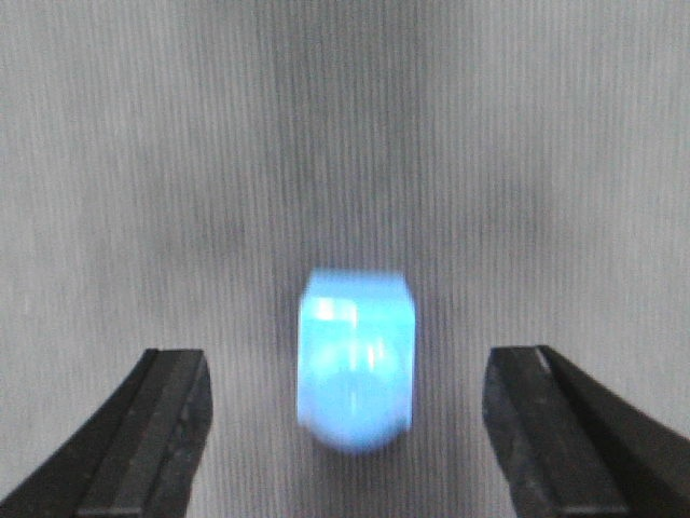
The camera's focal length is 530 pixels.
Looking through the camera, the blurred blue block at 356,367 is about 14 centimetres away.
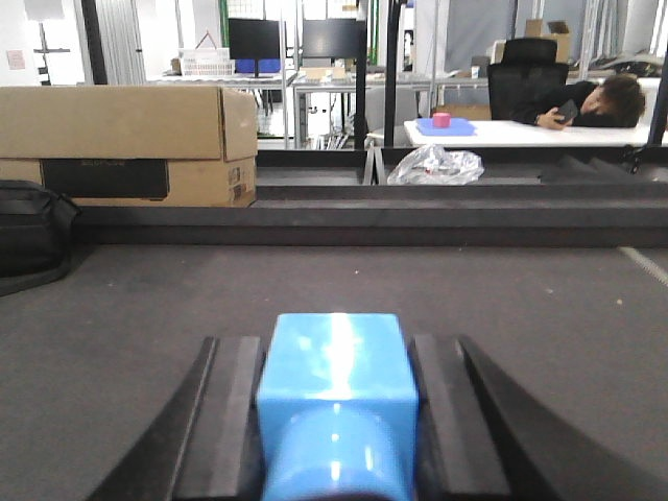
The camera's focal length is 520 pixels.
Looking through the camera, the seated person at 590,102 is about 226 centimetres away.
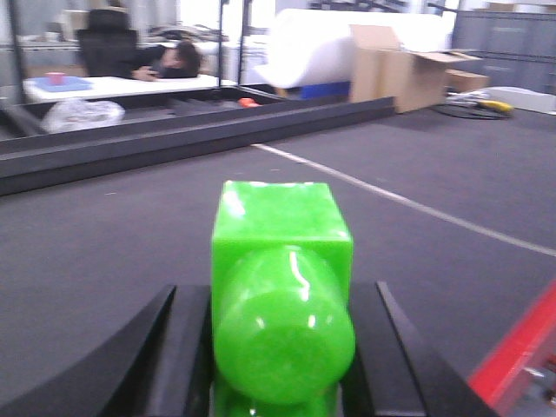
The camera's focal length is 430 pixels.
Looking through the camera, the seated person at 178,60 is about 263 centimetres away.
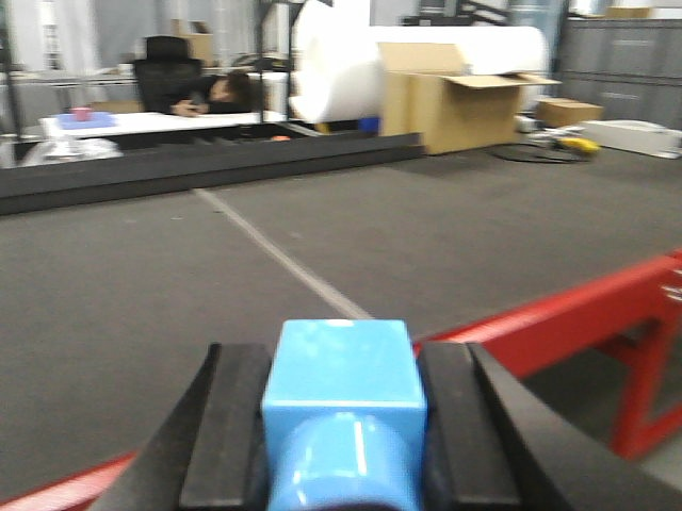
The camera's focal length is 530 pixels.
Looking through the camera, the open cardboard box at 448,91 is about 161 centimetres away.
